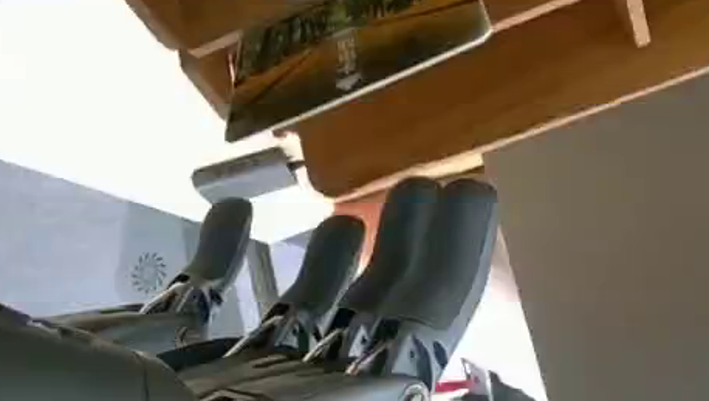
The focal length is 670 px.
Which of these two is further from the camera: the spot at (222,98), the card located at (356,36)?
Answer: The spot at (222,98) is the farther one.
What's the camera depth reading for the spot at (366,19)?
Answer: The camera is 0.136 meters from the spot at (366,19).
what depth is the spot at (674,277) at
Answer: I'd estimate 0.290 meters.
